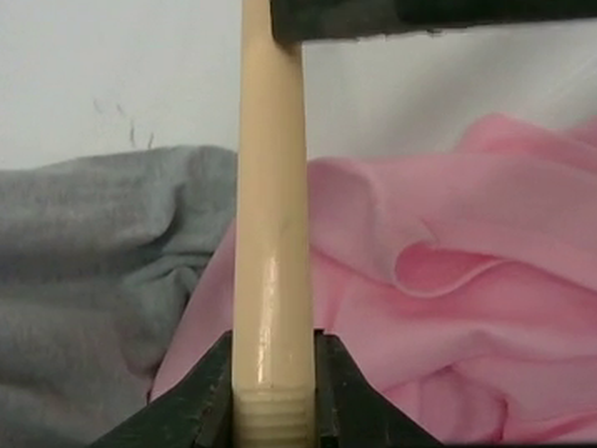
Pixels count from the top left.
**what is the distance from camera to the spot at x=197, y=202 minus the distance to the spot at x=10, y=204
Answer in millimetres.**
77 mm farther.

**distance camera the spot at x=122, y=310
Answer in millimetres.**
Somewhere near 376 mm.

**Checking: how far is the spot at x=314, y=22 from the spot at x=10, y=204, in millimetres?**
They're about 256 mm apart.

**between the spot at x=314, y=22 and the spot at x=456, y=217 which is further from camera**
The spot at x=456, y=217, it's more distant.

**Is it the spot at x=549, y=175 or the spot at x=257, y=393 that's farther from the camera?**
The spot at x=549, y=175, it's more distant.

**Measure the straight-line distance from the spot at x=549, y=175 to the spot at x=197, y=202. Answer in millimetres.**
roughly 200 mm

